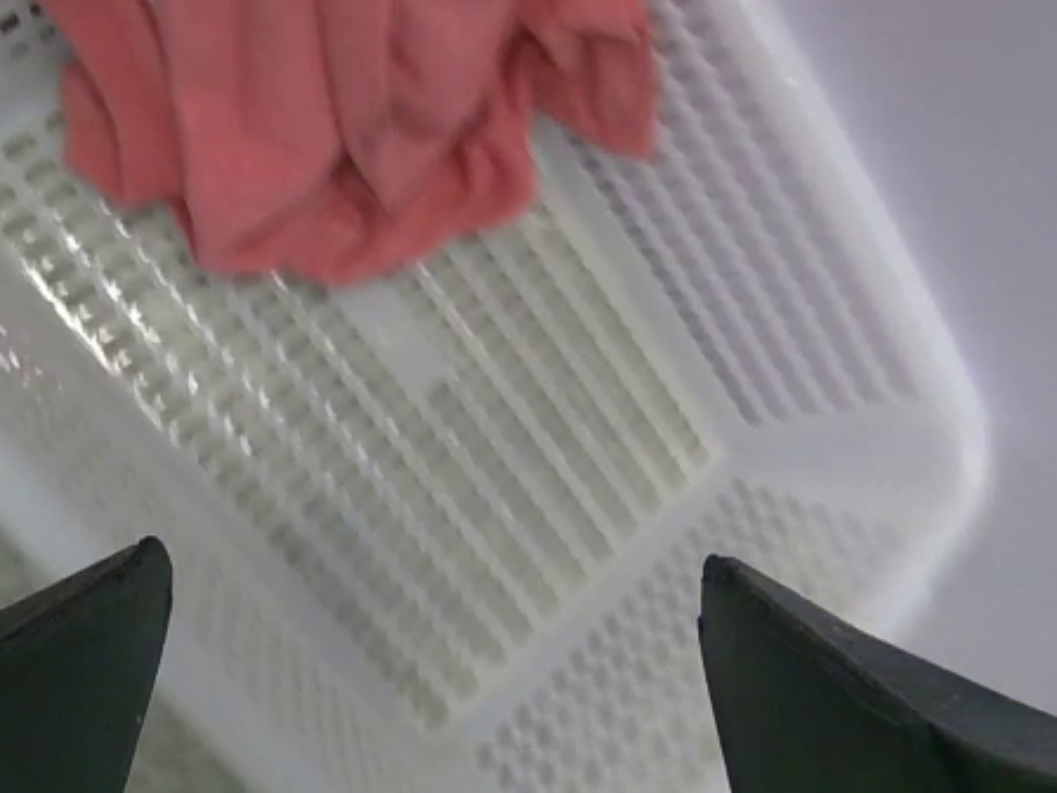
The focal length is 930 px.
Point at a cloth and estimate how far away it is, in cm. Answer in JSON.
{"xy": [333, 71], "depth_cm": 24.5}
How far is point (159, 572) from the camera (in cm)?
14.7
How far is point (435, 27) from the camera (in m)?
0.244
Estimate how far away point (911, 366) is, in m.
0.308
